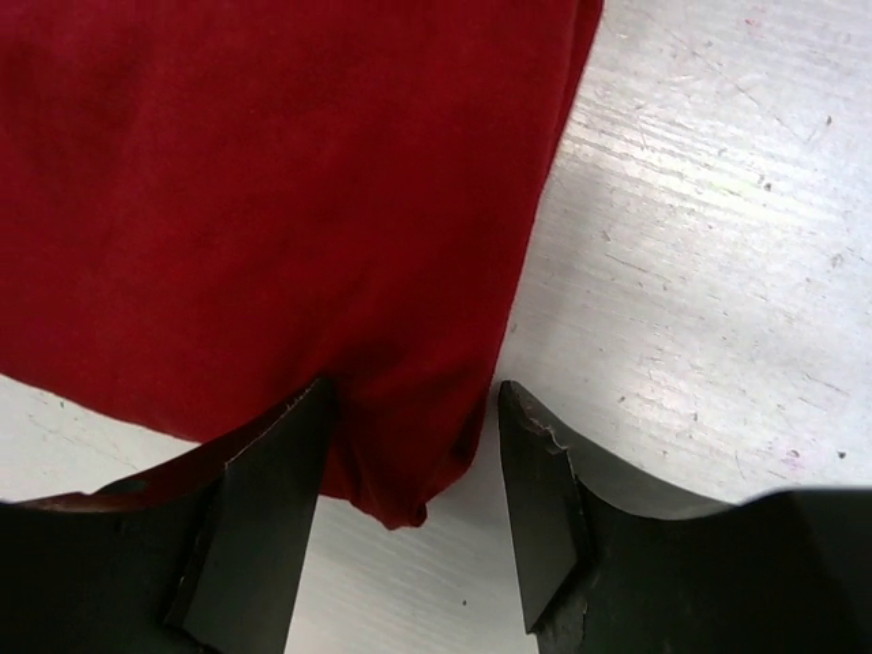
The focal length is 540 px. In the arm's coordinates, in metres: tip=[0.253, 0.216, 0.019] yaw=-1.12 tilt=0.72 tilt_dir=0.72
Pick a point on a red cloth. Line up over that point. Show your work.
Red cloth: pixel (262, 196)
Spot straight below the gripper: (414, 394)
Error right in the picture ≈ -0.041 m
Error up in the picture ≈ 0.053 m
Picture right, in the arm's axes = (cos(yaw), sin(yaw)) = (cos(-1.12), sin(-1.12)) = (0.436, -0.900)
Picture up, in the arm's axes = (-sin(yaw), cos(yaw)) = (0.900, 0.436)
Move = error right × picture right + error up × picture up = -0.041 × (0.436, -0.900) + 0.053 × (0.900, 0.436) = (0.030, 0.060) m
Goal = tip + move = (0.253, 0.216) + (0.030, 0.060) = (0.283, 0.276) m
Length of the move = √(0.030² + 0.060²) = 0.067 m
Lined up to begin with (within 0.02 m)? 0.067 ≥ 0.02, so no
